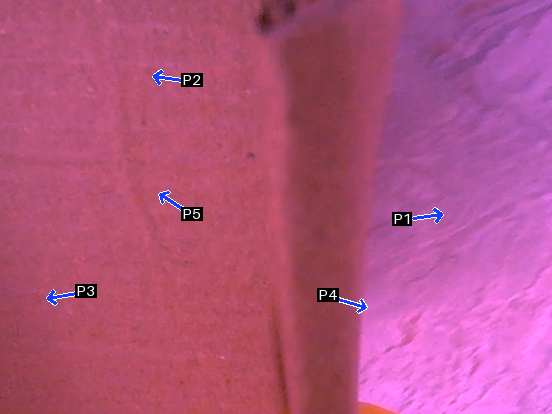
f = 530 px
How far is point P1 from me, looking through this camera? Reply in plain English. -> Along the camera's viewing axis, point P1 is 10.5 centimeters out.
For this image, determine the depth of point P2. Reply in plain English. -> The camera sees point P2 at a depth of 9.4 centimeters.
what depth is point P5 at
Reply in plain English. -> The depth of point P5 is 10.6 centimeters.
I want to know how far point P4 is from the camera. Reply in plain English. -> The distance from the camera to point P4 is 12.3 centimeters.
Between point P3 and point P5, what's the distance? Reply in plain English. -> The real-world distance between point P3 and point P5 is approximately 4.1 centimeters.
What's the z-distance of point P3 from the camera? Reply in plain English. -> Looking through the camera, point P3 is about 12.3 centimeters away.
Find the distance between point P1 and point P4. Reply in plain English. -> The 3D distance between point P1 and point P4 comes to 3.1 centimeters.
